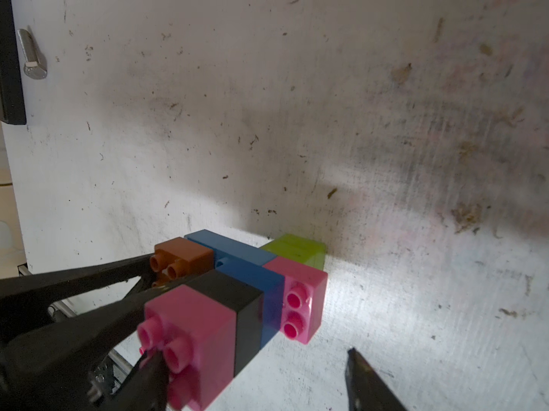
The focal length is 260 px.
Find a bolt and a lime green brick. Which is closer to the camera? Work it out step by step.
Bolt: at (33, 55), depth ≈ 33.4 cm
Lime green brick: at (298, 249), depth ≈ 17.1 cm
Depths: 17.1 < 33.4
Answer: lime green brick
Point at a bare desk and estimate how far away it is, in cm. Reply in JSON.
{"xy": [401, 119], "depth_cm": 13.9}
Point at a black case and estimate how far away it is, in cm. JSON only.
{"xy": [0, 59], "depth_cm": 38.0}
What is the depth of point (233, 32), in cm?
18.2
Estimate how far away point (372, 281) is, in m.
0.163
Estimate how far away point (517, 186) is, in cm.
12.0
